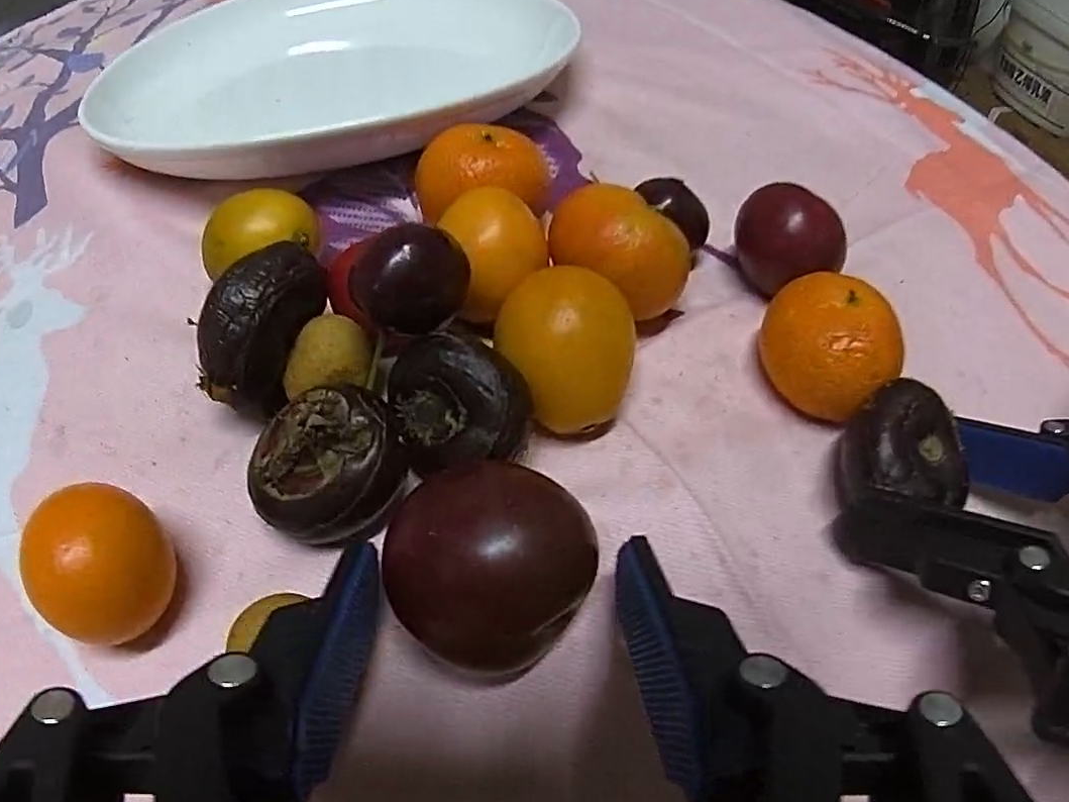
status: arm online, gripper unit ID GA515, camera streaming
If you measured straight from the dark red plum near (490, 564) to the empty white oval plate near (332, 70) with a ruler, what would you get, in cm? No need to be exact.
about 30 centimetres
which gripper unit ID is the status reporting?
The gripper unit ID is GA515.
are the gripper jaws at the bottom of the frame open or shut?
Open
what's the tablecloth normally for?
It covers a table to protect it and make it look nicer.
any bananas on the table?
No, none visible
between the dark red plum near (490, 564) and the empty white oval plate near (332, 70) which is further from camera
the empty white oval plate
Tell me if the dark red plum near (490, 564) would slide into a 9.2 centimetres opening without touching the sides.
yes
